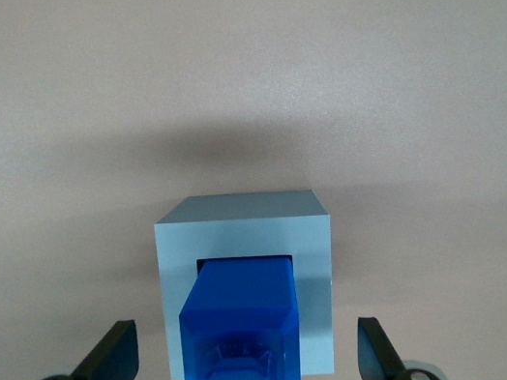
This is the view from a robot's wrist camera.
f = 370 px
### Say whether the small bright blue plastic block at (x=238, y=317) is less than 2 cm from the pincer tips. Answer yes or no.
yes

